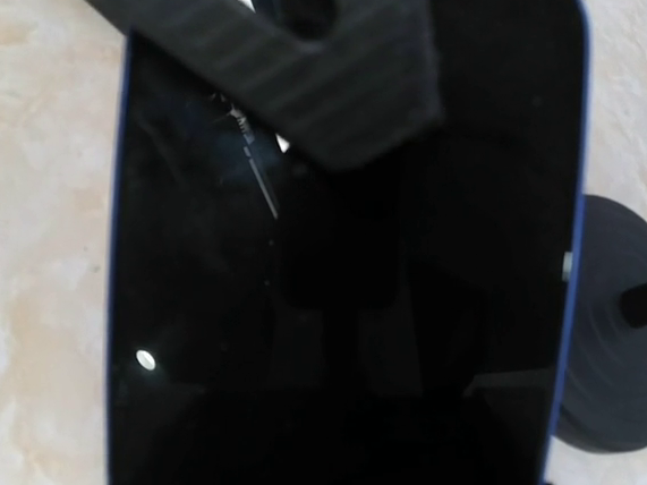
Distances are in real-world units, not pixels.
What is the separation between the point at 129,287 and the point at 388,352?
0.129 ft

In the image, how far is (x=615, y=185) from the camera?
0.28 metres

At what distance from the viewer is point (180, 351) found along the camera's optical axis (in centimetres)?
8.3

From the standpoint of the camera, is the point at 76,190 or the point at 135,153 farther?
the point at 76,190

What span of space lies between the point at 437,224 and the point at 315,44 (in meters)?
0.03

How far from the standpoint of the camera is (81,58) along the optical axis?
7.85 inches

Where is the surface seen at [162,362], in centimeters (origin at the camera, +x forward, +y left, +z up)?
(8.3, 2.4, -1.8)

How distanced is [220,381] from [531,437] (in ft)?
0.16

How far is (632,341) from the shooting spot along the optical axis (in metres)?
0.21

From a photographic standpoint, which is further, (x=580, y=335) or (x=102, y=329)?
(x=580, y=335)

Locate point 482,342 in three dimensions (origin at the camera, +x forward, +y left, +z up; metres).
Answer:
(0.083, -0.023, -0.015)

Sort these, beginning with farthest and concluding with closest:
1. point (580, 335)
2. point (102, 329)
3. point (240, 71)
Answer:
point (580, 335)
point (102, 329)
point (240, 71)

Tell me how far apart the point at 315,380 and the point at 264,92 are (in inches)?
1.65

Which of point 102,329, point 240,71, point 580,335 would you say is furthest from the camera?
point 580,335

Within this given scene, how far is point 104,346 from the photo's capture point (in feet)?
0.56

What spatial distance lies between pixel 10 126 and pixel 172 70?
133mm

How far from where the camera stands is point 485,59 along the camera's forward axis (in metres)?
0.08

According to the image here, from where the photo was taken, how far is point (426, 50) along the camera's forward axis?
74mm

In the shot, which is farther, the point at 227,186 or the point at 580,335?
the point at 580,335

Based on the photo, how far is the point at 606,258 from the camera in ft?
0.75

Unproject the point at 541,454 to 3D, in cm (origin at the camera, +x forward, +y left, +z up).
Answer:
(8.3, -3.4, -3.3)

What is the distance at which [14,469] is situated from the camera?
0.15 meters

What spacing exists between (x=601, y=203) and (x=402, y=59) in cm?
20.7
